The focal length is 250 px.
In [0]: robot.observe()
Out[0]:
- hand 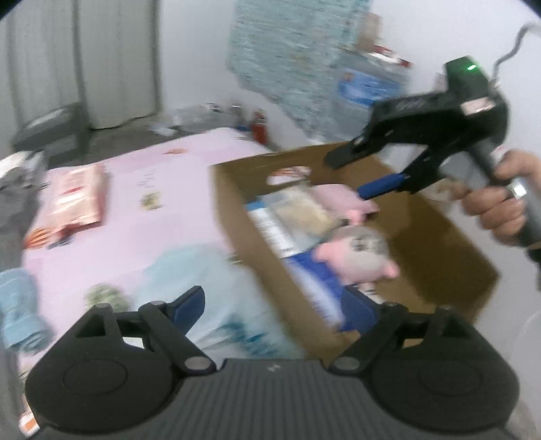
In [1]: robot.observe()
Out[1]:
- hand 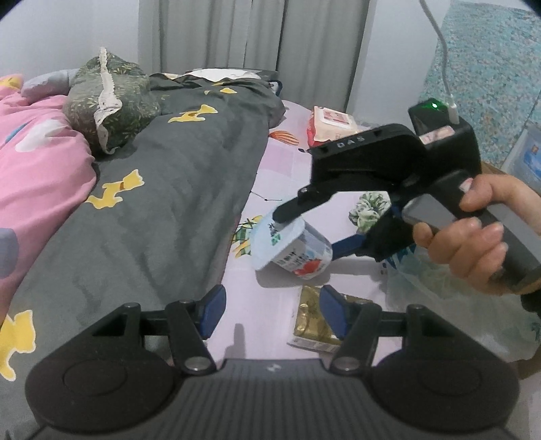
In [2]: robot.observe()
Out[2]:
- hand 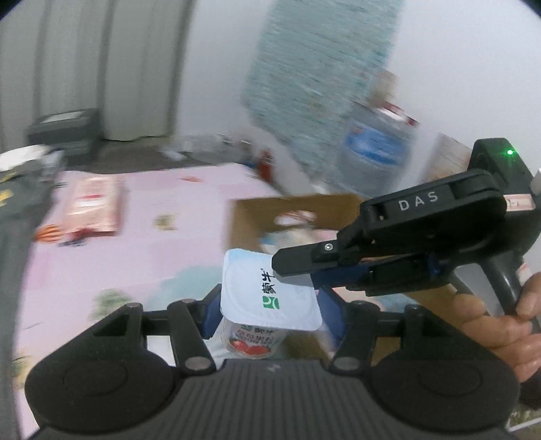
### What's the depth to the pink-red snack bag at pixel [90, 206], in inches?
15.9 inches

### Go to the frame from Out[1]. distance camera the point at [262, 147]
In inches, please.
16.8 inches

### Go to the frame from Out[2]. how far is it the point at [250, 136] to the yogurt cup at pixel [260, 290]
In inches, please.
81.4 inches

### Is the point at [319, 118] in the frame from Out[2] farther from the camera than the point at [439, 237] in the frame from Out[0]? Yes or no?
yes

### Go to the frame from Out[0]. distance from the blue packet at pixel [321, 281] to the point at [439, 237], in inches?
8.5 inches

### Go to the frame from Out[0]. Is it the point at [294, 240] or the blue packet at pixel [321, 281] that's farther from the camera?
the point at [294, 240]

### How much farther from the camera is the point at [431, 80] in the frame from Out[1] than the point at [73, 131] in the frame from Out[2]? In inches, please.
10.7 inches

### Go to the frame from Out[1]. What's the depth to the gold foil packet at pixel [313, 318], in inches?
7.5 inches

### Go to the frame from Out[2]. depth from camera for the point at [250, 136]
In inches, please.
79.6 inches

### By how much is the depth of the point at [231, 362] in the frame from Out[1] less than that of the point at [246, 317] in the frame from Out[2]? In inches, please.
2.3 inches

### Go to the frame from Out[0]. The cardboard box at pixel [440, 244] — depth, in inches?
13.5 inches

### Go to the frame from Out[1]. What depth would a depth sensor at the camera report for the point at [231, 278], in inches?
9.4 inches

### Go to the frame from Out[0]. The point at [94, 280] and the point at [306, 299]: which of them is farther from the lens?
the point at [94, 280]

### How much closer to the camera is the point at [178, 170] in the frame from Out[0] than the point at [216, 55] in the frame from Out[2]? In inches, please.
43.4 inches

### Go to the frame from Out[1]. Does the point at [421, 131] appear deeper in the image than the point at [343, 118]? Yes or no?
no

